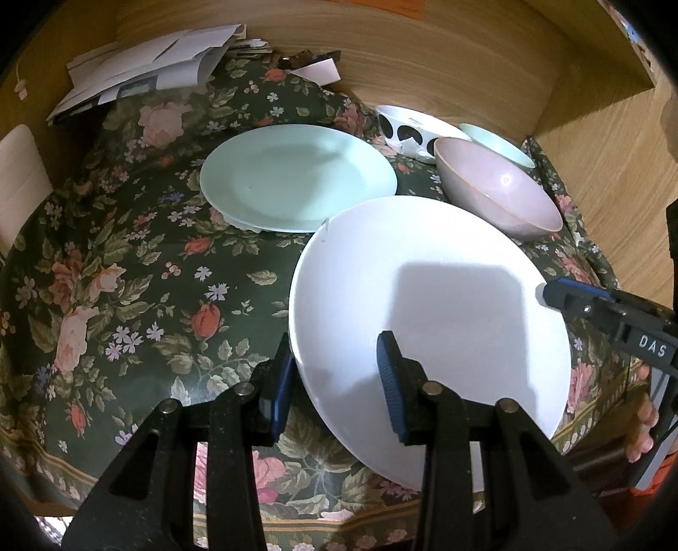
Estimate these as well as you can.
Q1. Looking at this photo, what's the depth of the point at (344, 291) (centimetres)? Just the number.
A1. 14.0

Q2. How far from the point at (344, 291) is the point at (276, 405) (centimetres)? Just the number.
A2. 7.8

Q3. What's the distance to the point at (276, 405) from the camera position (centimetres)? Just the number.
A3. 7.2

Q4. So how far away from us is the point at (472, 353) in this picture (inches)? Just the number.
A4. 5.4

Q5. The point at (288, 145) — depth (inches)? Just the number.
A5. 10.6

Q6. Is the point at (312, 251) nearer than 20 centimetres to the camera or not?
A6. Yep

